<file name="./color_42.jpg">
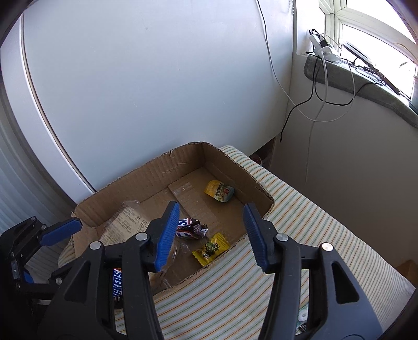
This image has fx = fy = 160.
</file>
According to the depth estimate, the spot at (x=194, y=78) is 24.3 cm from the camera.
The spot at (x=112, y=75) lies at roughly 15.7 cm from the camera.
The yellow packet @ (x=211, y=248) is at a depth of 19.0 cm.
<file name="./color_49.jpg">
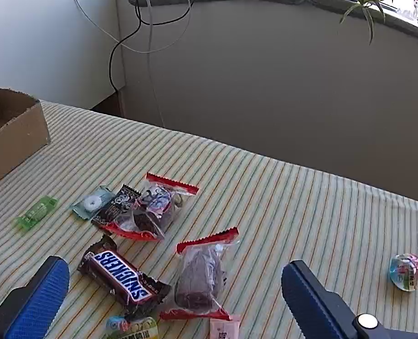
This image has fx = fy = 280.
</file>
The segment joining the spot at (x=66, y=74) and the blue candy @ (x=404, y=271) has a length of 69.4 cm.
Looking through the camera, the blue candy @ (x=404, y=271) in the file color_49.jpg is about 20.0 cm away.
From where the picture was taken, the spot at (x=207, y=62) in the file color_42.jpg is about 23.9 cm away.
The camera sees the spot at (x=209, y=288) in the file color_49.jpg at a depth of 17.1 cm.
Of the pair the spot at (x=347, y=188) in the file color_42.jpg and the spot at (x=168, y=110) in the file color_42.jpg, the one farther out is the spot at (x=347, y=188) in the file color_42.jpg.
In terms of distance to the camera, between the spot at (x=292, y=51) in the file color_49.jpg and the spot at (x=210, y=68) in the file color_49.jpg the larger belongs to the spot at (x=210, y=68) in the file color_49.jpg.
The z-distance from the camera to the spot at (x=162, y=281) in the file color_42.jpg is 15.8 cm.
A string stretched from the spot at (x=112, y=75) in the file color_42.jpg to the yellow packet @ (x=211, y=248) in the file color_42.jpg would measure 26.2 cm.
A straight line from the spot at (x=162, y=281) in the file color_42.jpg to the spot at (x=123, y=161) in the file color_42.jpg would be 19.1 cm long.
